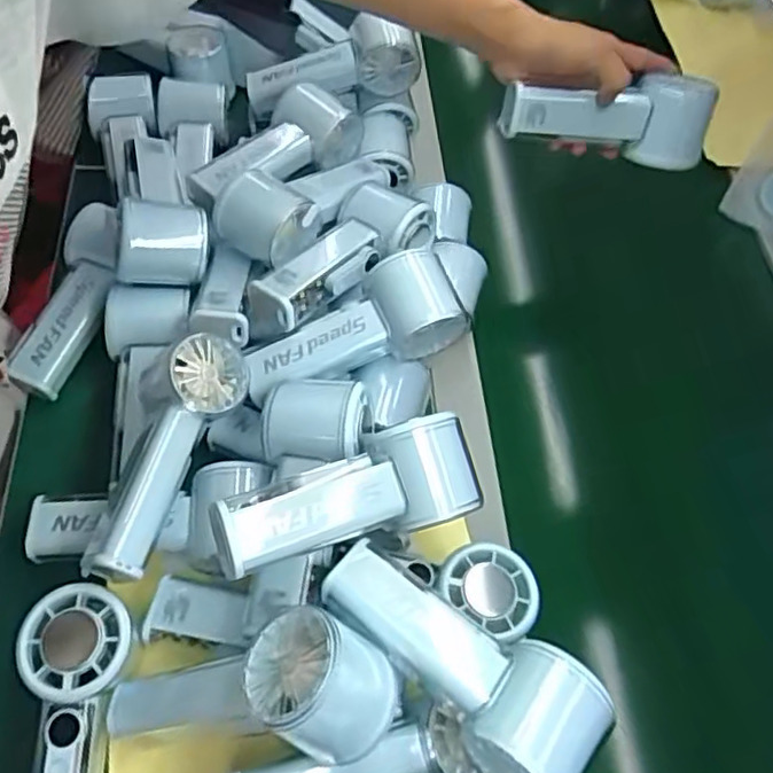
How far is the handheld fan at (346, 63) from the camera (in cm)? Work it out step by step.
Opposite edges: (246, 77), (419, 47)
Real size: about 15.7 cm
Size in the image = sqrt((419 - 246)^2 + (77 - 47)^2) = 176 px
Focal length: about 710 px
Depth = focal length * real size / size in the image = 710 * 15.7 / 176 = 63.3 cm
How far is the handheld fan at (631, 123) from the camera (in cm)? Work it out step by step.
Opposite edges: (506, 89), (707, 130)
Real size: about 14.9 cm
Size in the image = sqrt((707 - 506)^2 + (130 - 89)^2) = 205 px
Depth = focal length * real size / size in the image = 710 * 14.9 / 205 = 51.6 cm
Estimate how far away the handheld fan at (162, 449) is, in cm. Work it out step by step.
Opposite edges: (222, 336), (85, 573)
Real size: about 16.7 cm
Size in the image = sqrt((222 - 85)^2 + (573 - 336)^2) = 274 px
Depth = focal length * real size / size in the image = 710 * 16.7 / 274 = 43.3 cm
